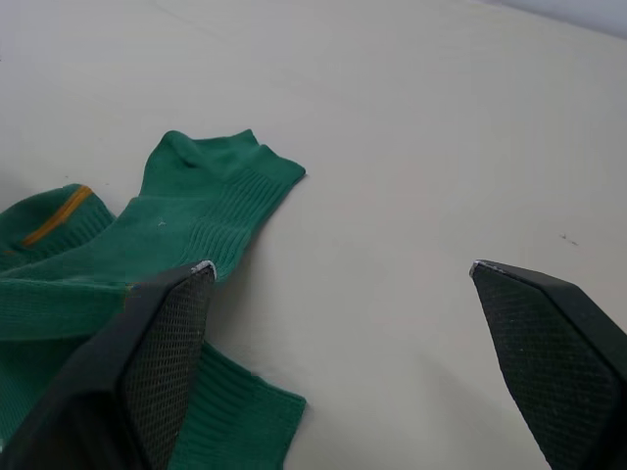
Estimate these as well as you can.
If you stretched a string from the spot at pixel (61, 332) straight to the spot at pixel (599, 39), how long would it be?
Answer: 488 mm
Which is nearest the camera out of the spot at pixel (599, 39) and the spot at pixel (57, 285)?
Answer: the spot at pixel (57, 285)
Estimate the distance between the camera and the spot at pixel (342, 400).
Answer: 143 mm
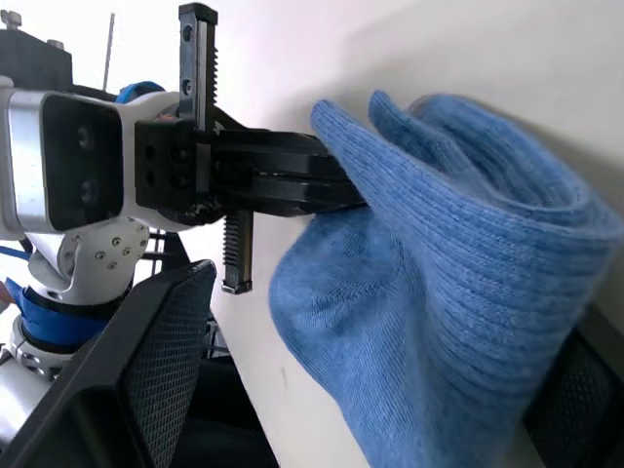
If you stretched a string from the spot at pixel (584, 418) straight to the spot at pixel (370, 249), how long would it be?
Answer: 73 mm
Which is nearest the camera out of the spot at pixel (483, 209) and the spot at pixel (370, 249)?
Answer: the spot at pixel (483, 209)
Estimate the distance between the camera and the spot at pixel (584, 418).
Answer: 62 mm
